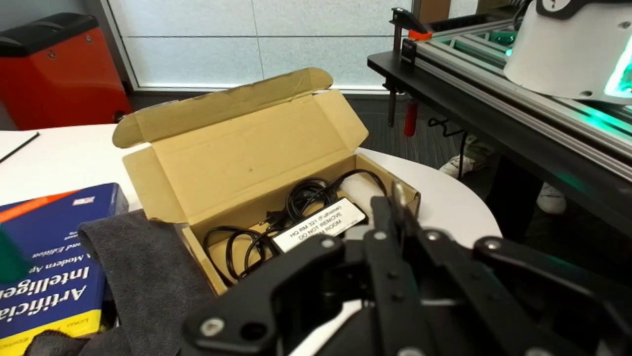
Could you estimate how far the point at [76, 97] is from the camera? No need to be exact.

Roughly 208cm from the viewpoint.

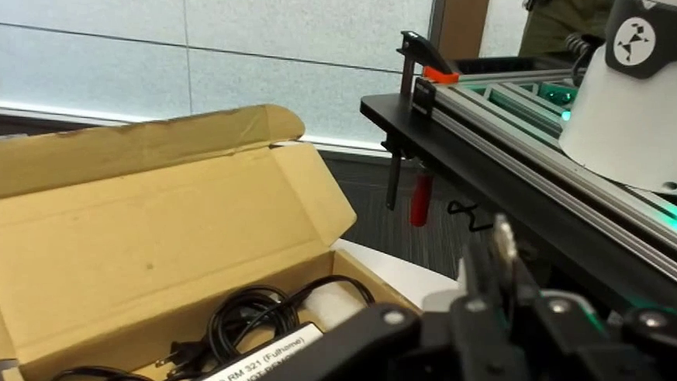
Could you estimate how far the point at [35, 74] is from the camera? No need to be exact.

Roughly 261cm from the viewpoint.

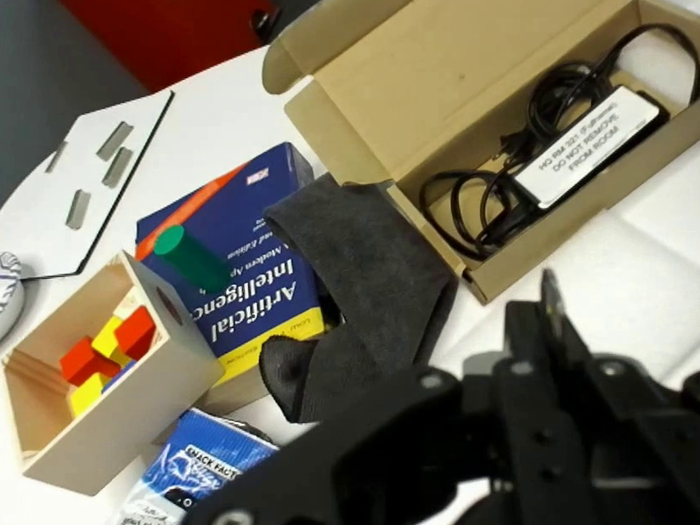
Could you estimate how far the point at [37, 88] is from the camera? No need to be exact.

Roughly 214cm from the viewpoint.

